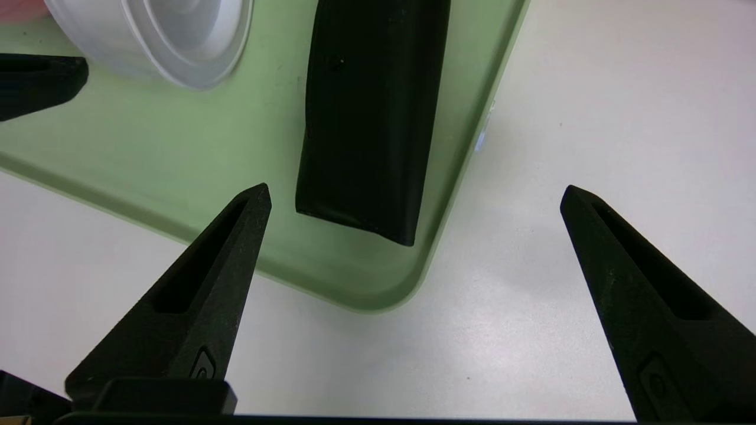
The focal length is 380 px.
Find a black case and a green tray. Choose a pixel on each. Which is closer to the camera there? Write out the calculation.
Black case: at (379, 37), depth ≈ 18.0 cm
Green tray: at (150, 149), depth ≈ 24.0 cm
Depths: 18.0 < 24.0
Closer: black case
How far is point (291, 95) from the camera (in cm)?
22.7
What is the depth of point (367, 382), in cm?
23.8
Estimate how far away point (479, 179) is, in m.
0.220
